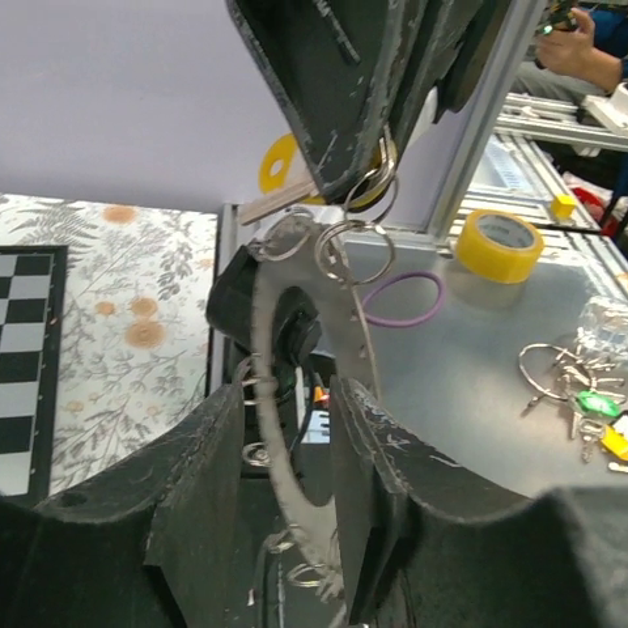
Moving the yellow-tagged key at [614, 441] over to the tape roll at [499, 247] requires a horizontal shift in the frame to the left.
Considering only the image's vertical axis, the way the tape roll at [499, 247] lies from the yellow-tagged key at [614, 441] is up.
